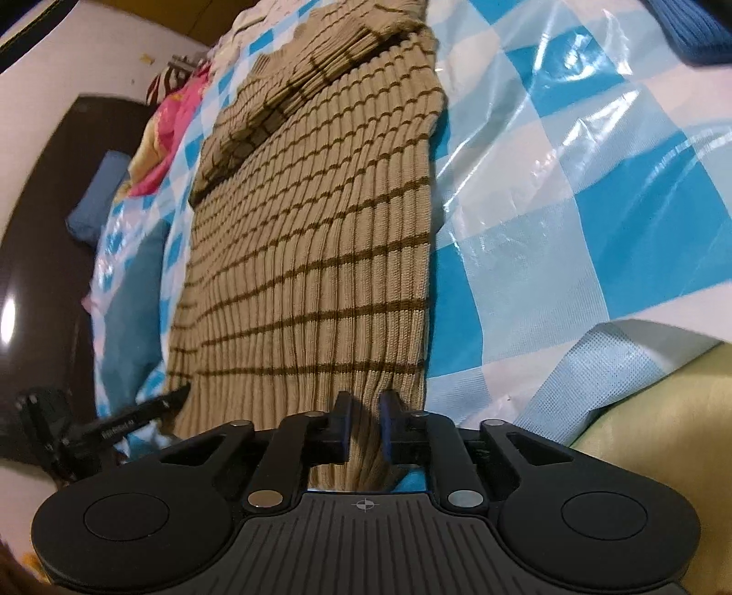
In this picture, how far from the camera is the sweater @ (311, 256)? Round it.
Approximately 0.18 m
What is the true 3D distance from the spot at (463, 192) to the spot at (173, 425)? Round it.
Approximately 0.31 m
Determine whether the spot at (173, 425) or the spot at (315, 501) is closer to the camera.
The spot at (315, 501)
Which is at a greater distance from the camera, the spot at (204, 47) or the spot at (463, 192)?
The spot at (204, 47)
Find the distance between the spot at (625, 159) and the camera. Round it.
Approximately 0.08 m
